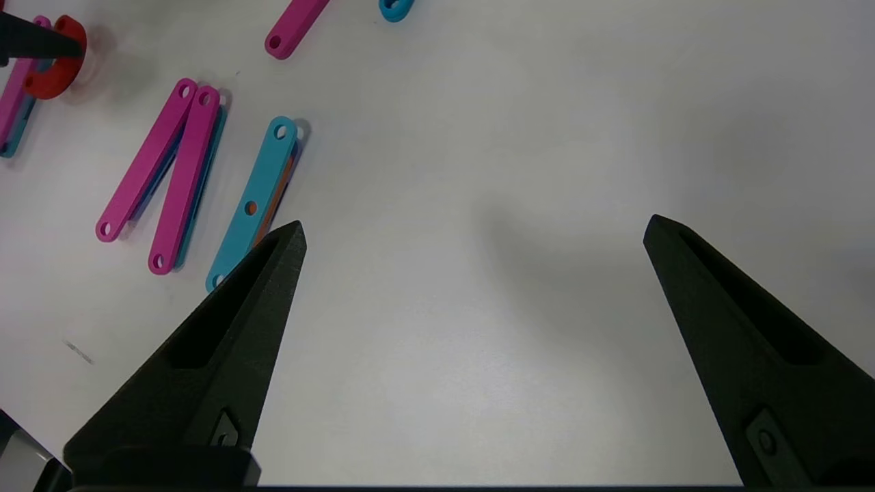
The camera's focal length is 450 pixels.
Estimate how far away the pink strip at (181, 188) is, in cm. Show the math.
True size: about 12.8 cm
Edges: (158, 274), (210, 87)
Apparent size = sqrt((210 - 158)^2 + (274 - 87)^2) = 194 px
Depth = focal length * true size / apparent size = 450 * 12.8 / 194 = 29.7 cm
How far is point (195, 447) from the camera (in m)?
0.063
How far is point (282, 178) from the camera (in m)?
0.272
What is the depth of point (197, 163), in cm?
29.0
